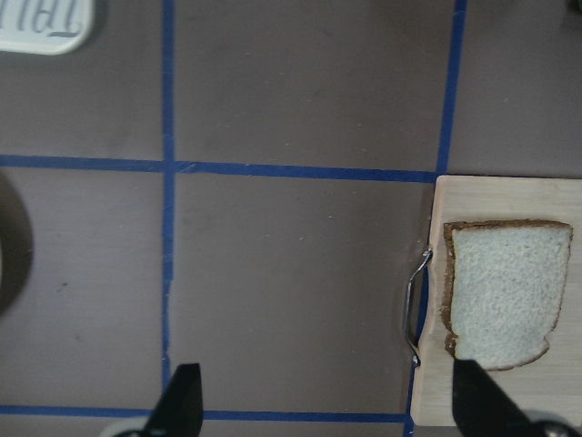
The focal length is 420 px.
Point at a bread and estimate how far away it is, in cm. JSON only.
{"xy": [506, 264], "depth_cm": 36.3}
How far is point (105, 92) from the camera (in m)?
0.35
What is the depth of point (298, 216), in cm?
37.8
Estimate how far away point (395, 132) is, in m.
0.37
